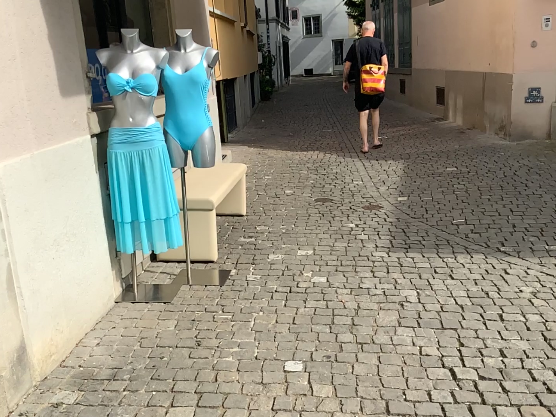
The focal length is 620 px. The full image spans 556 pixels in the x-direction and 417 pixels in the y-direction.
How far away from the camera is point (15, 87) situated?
2733 millimetres

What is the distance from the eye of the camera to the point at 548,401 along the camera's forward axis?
2.59m

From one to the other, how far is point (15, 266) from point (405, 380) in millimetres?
1777

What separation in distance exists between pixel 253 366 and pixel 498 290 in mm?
1741

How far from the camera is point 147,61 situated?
357 centimetres

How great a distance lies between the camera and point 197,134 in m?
3.83

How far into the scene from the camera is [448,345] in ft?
10.1

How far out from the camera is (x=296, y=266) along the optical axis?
4291 millimetres

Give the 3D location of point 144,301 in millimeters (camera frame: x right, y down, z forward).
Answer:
(-797, 558, 3687)

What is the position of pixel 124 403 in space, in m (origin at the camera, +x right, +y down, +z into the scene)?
(-0.65, 0.83, 2.59)

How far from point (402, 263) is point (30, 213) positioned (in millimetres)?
2515

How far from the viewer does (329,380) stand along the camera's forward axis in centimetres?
276

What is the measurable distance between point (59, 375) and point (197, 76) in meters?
1.90

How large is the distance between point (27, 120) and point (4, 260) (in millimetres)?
667

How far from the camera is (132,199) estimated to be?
3627 mm

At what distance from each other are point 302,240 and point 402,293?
4.10 feet

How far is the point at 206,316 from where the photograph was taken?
11.4ft

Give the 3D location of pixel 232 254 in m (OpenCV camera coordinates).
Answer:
(-0.34, 0.34, 4.59)
